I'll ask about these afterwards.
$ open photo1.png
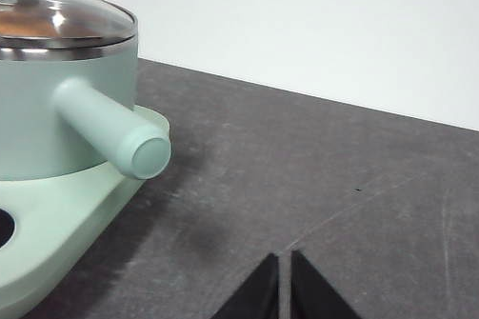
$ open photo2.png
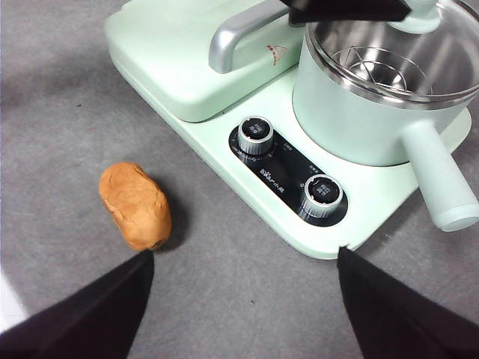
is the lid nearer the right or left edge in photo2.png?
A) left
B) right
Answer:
B) right
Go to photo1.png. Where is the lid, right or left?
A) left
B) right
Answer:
A) left
